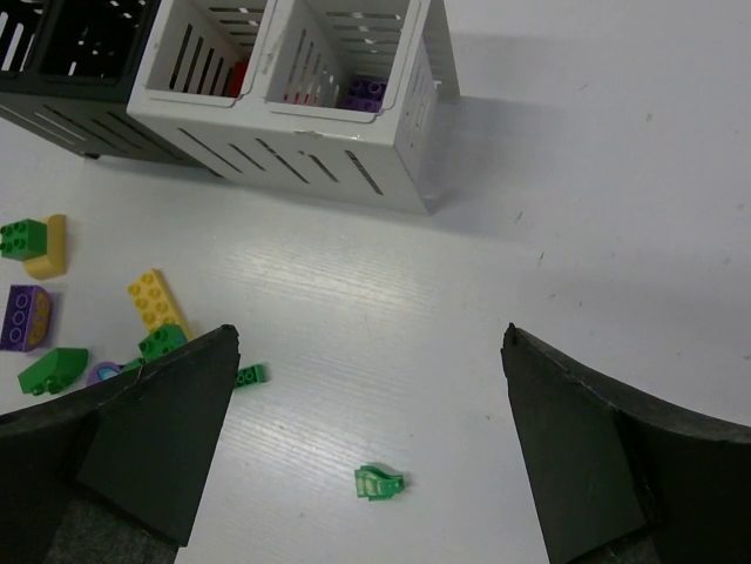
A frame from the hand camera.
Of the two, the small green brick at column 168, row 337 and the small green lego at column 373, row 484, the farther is the small green brick.
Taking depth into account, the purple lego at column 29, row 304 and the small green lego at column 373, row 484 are 14 inches apart.
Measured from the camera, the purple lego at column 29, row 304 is 17 inches away.
